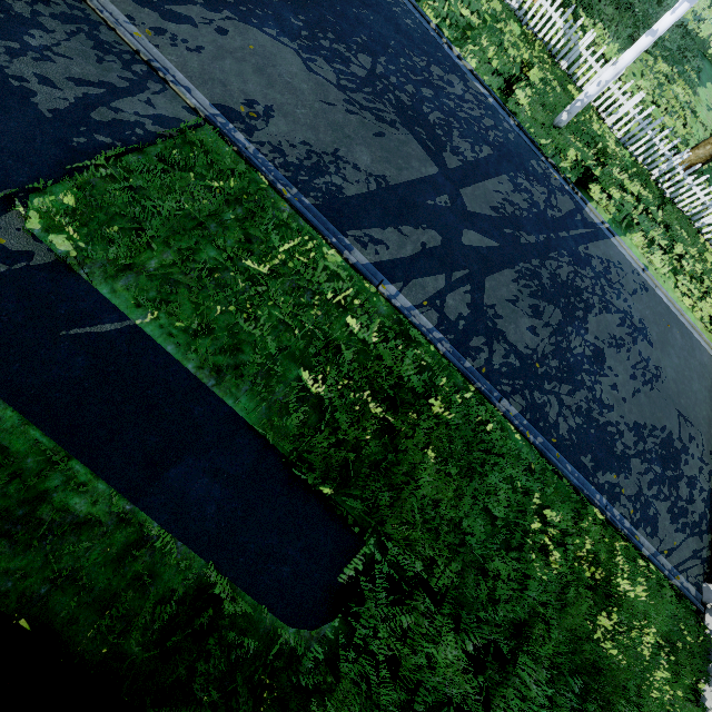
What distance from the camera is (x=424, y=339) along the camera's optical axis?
18.0 feet

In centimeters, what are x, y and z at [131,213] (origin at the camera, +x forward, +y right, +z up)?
(412, -260, 166)

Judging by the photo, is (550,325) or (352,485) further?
(550,325)

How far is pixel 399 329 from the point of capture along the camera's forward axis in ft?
17.6

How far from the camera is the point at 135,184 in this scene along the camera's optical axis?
4281 millimetres

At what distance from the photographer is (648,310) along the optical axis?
9078 mm

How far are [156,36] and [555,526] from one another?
374 inches

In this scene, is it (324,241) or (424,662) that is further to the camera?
(324,241)

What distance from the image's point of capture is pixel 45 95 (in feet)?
13.6

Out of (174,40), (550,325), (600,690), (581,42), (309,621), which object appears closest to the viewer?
(309,621)

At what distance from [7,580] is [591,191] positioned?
521 inches

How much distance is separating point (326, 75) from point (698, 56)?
26.8m

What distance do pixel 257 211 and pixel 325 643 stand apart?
5.26 m

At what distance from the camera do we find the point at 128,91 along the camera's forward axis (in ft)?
15.3

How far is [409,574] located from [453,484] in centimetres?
127

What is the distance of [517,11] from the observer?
10547 millimetres

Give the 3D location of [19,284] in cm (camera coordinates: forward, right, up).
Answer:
(346, -328, 70)

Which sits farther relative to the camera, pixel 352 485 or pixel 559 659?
pixel 559 659

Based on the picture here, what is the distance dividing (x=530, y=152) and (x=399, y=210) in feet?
16.9

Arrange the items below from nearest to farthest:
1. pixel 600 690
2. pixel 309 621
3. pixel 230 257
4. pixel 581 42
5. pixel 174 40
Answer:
pixel 309 621 < pixel 230 257 < pixel 600 690 < pixel 174 40 < pixel 581 42

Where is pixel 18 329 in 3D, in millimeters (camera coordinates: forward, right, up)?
(3355, -3182, 246)

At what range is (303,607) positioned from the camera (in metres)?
3.75

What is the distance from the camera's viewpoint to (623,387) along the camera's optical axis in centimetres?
758
